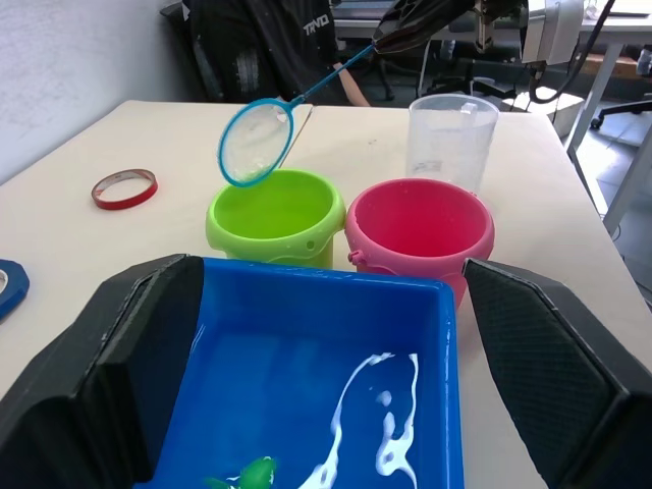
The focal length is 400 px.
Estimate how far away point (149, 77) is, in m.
0.85
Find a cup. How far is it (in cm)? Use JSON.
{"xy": [440, 158], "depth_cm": 38.8}
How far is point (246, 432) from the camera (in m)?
0.24
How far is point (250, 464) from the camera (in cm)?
22.4
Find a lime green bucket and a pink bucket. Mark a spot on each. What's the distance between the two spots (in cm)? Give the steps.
Lime green bucket: pixel (266, 218), depth ≈ 34.5 cm
Pink bucket: pixel (411, 226), depth ≈ 33.0 cm
Offset in the image plane ≈ 12.1 cm
Depth offset = 34.5 - 33.0 = 1.5 cm
Distance = √(offset in the image plane² + depth offset²) = √(12.1² + 1.5²) = 12.2 cm
